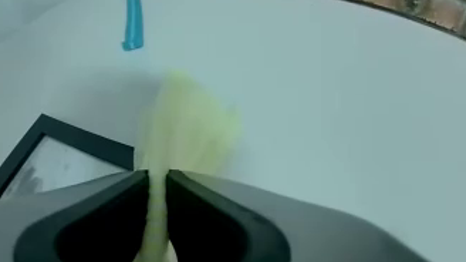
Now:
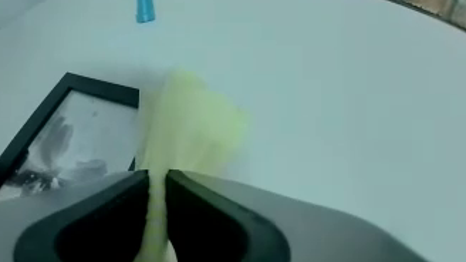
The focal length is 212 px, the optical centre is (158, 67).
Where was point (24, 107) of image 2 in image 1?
[1, 146]
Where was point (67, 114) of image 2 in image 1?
[38, 165]
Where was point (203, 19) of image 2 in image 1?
[197, 45]
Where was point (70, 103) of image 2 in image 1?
[42, 150]
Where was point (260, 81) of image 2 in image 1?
[257, 127]
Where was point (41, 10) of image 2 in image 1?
[30, 31]
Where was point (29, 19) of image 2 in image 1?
[16, 40]
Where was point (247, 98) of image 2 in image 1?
[241, 150]
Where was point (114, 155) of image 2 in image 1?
hidden
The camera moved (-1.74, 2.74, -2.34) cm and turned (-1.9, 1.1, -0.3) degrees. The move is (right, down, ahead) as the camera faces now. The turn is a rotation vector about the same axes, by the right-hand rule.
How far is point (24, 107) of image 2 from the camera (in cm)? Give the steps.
Same point in image 1: (1, 146)
Lens distortion: too large to triangulate
Depth ≈ 18.5 cm
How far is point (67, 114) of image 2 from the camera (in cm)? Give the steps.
Same point in image 1: (38, 165)
Lens distortion: too large to triangulate
Depth ≈ 16.3 cm
